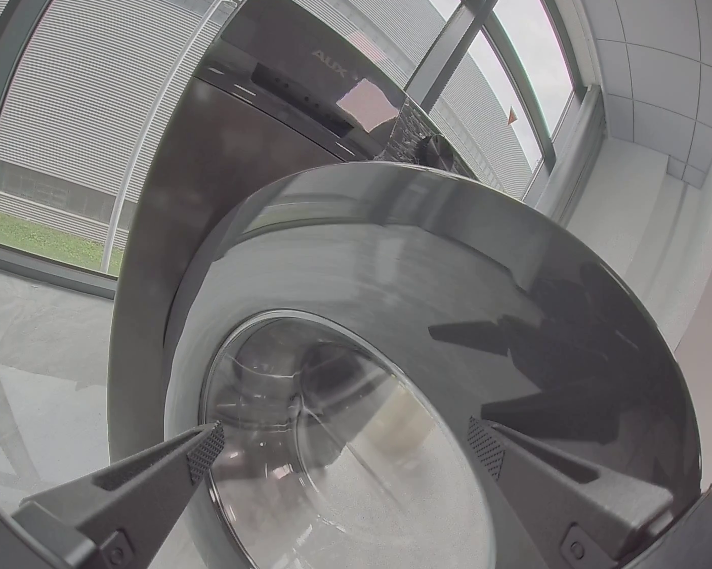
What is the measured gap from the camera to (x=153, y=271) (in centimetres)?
24.0

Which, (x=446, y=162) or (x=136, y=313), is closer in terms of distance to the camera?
(x=136, y=313)

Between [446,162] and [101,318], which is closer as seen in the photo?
[446,162]

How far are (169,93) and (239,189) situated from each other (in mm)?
813

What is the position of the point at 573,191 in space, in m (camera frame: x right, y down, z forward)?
(1.697, -0.733, 1.659)

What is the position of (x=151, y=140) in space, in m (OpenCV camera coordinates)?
(-0.679, -0.495, 0.668)

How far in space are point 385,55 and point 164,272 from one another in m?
1.22

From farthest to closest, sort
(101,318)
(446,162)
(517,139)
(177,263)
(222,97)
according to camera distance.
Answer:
(517,139), (101,318), (446,162), (177,263), (222,97)

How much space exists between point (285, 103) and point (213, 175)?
10.2 centimetres

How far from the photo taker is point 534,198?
6.060ft

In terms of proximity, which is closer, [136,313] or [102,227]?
[136,313]

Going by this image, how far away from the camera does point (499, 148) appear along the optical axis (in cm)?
145.8

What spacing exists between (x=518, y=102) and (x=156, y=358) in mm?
2137

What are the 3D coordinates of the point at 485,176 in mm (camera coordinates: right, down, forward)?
(817, -680, 1512)

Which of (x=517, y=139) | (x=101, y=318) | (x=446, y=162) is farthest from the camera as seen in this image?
(x=517, y=139)

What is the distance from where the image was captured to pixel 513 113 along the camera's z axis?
1.35 meters

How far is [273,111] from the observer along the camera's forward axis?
0.739ft

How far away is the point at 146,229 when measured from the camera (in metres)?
0.22

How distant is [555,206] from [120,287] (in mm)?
2386

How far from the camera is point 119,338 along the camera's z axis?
0.25 metres

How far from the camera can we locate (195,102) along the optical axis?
0.19m

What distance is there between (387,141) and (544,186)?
219.8cm

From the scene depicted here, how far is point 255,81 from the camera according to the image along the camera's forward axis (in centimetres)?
20.3
